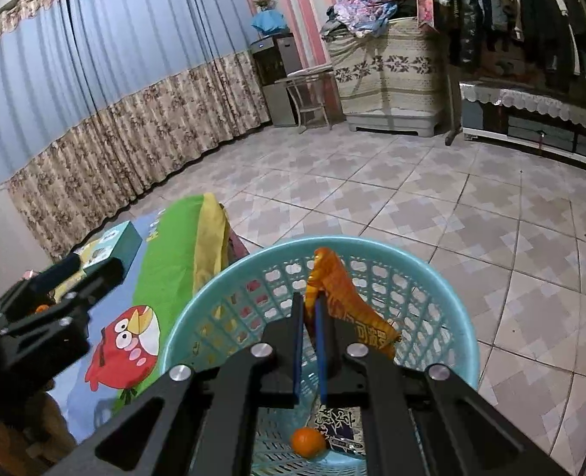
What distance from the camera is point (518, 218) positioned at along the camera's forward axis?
79.6 centimetres

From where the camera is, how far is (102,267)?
13.2 cm

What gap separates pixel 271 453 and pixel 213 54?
9.839 feet

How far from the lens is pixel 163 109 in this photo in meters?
2.110

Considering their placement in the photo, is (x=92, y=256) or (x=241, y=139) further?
(x=241, y=139)

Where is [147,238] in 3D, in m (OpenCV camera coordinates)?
(-0.259, 0.002, 0.419)

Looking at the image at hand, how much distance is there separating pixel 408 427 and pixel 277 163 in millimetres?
1901

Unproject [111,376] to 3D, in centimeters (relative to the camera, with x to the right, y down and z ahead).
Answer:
(-19.8, 15.1, 20.7)

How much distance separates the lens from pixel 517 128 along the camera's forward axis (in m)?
1.097

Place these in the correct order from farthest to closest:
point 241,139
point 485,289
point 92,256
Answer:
1. point 241,139
2. point 485,289
3. point 92,256

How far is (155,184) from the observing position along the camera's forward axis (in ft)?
7.898

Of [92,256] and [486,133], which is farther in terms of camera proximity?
[486,133]

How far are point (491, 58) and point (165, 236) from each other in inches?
84.97

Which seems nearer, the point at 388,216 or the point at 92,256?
the point at 92,256

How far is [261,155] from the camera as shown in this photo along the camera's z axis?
82.83 inches

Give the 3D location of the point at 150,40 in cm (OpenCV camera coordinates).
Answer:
(-138.7, -183.1, 169.9)

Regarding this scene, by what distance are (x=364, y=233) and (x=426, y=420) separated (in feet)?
3.258

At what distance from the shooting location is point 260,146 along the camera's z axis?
2.325 metres

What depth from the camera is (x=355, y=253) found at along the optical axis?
25.2 centimetres

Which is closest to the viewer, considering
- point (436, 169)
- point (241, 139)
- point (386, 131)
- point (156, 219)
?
point (156, 219)

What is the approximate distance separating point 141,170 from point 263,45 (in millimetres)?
1724

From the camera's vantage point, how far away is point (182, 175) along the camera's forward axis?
2.346 metres

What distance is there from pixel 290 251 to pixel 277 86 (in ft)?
8.726
